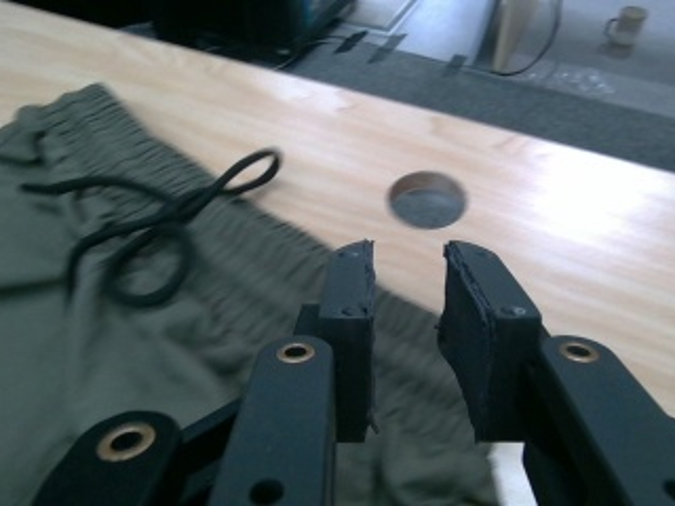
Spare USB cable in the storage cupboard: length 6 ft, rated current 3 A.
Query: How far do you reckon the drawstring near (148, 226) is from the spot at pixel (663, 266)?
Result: Approx. 29.8 cm.
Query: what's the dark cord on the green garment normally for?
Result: Tightening the waist
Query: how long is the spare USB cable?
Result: 6 ft
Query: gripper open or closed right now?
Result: Open, jaws apart
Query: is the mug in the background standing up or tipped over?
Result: The mug is standing upright.
